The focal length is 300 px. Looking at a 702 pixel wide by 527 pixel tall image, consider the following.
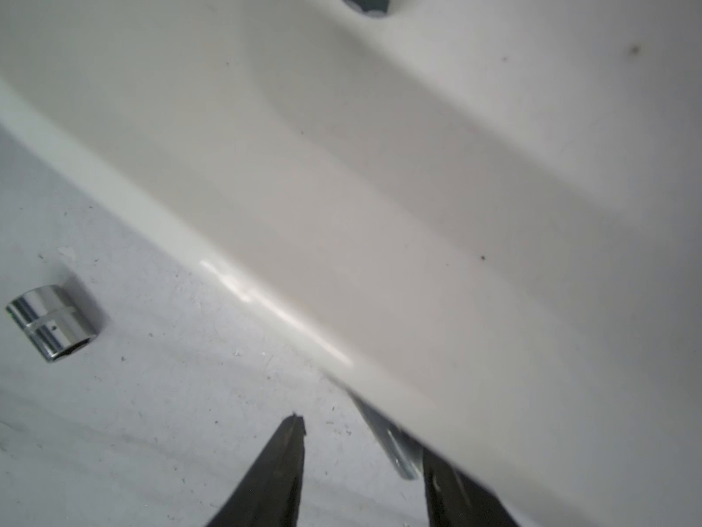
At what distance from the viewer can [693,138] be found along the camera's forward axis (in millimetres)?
75

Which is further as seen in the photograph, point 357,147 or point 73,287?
point 73,287

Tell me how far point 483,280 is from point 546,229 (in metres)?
0.023

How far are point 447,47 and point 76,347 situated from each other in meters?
0.175

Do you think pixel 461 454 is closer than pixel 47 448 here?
Yes

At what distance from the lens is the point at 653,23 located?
0.073 meters

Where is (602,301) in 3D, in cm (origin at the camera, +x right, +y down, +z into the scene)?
(7.9, 1.1, 8.9)

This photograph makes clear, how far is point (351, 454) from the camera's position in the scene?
0.391 feet

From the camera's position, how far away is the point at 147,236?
11.9cm

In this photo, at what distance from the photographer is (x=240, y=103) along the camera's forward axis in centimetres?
10.1

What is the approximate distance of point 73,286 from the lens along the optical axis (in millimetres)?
131

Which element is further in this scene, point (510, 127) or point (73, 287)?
point (73, 287)

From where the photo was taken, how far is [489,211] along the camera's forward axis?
0.298ft

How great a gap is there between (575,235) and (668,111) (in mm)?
37

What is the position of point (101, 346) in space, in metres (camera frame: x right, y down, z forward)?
(-0.109, 0.034, 0.135)

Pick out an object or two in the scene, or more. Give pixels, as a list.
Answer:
- slim socket [391,442]

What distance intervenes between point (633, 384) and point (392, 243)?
90mm

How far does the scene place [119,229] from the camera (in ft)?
0.398
